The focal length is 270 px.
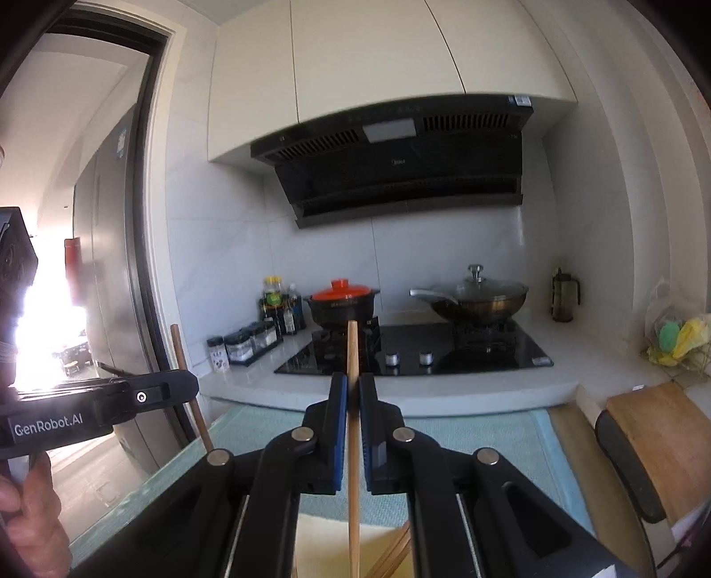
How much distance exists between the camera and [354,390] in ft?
0.391

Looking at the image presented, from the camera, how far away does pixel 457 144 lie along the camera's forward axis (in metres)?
0.714

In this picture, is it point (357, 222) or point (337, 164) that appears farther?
point (357, 222)

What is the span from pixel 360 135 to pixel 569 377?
2.832 ft

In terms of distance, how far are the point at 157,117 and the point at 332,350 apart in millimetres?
938

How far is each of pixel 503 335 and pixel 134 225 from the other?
1.097 metres

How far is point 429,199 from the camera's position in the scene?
874 millimetres

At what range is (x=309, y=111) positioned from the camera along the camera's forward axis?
642 mm

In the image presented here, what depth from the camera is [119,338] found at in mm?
773

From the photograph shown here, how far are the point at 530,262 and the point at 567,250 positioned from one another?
164mm

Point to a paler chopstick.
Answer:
[352, 356]

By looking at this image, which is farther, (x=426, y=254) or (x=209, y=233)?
(x=426, y=254)

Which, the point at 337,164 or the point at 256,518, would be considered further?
the point at 337,164

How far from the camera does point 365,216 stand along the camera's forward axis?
0.974m

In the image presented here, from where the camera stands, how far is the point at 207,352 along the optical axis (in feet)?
2.567

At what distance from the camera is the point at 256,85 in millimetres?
661

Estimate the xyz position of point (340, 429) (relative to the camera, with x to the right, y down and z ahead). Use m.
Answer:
(-0.004, 0.042, 0.088)

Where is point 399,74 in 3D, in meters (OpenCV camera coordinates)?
(0.136, -0.650, 0.547)
